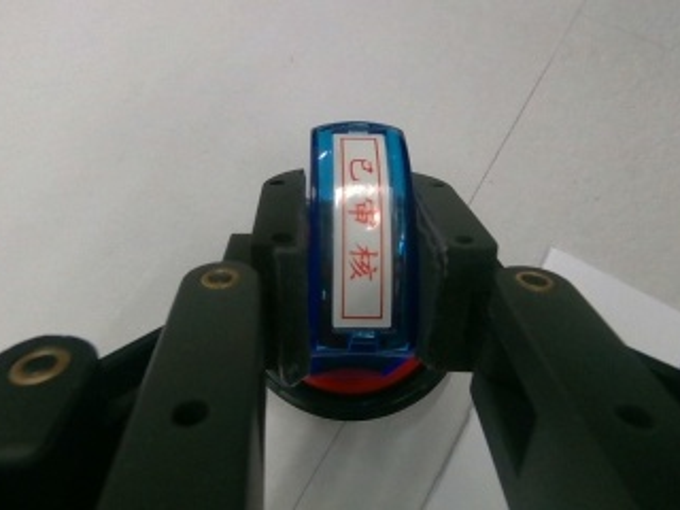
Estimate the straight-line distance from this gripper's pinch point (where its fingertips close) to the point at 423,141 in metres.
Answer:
0.077

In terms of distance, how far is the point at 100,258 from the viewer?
0.496 feet

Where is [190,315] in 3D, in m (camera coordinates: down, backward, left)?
(0.009, -0.069, 0.023)

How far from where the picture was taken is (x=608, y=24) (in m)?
0.188

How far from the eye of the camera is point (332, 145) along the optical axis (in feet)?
0.345

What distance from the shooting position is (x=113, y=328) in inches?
5.64

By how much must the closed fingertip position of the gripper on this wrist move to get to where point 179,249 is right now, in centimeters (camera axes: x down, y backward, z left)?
(0.3, -4.5, 5.4)

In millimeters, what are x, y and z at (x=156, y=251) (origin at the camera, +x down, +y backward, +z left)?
(-1, -152, 62)

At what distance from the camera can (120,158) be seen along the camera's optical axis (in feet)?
0.539

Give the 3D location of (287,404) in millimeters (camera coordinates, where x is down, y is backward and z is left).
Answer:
(45, -137, 16)

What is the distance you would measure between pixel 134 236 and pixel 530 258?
0.434ft

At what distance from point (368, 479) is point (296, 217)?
0.081 meters

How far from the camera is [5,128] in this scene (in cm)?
16.8

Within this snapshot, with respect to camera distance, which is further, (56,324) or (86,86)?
(86,86)

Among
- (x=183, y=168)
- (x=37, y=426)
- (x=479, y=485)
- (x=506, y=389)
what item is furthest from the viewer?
(x=183, y=168)

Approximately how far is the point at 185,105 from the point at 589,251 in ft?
0.500

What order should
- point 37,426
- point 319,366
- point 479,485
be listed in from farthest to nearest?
point 479,485, point 319,366, point 37,426

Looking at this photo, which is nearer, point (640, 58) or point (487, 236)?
point (487, 236)

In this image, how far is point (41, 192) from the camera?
0.523 feet

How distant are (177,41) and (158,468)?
18.1cm

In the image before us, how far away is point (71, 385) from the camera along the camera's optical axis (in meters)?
0.056

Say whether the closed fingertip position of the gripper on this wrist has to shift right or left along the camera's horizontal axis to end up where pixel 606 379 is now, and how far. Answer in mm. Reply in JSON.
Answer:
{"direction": "right", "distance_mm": 34}

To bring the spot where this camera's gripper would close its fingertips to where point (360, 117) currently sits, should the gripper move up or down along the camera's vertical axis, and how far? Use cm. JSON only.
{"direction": "up", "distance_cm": 4.6}

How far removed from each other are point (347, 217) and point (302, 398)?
0.182ft

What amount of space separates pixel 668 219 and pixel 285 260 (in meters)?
0.143

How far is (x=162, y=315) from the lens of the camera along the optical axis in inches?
5.71

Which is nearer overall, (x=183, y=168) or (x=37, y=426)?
(x=37, y=426)
